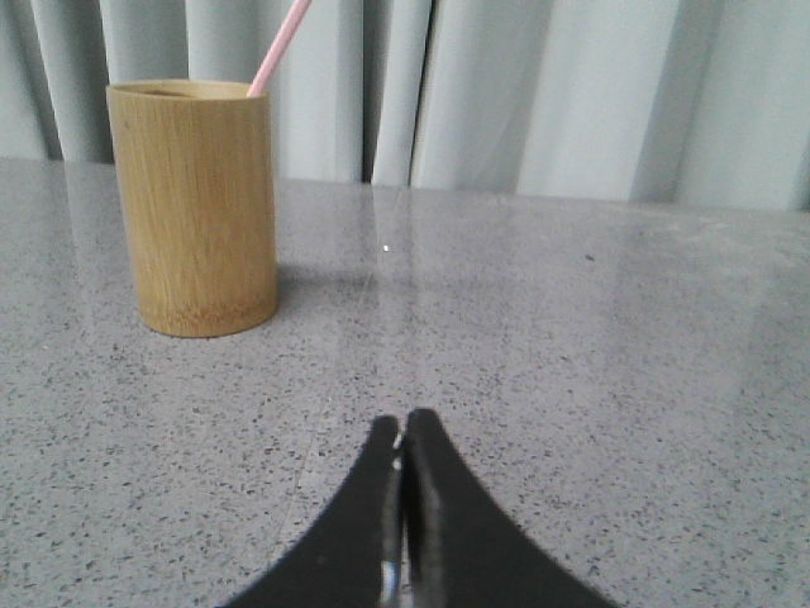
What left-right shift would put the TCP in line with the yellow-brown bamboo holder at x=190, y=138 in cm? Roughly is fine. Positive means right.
-10
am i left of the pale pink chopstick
No
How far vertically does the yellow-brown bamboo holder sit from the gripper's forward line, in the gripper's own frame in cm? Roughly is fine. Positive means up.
+3
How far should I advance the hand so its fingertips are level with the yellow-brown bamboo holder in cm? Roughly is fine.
21
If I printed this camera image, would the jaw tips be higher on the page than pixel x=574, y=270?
No
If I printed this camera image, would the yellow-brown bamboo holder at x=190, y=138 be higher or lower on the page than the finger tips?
Higher
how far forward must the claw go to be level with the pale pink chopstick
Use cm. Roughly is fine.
24
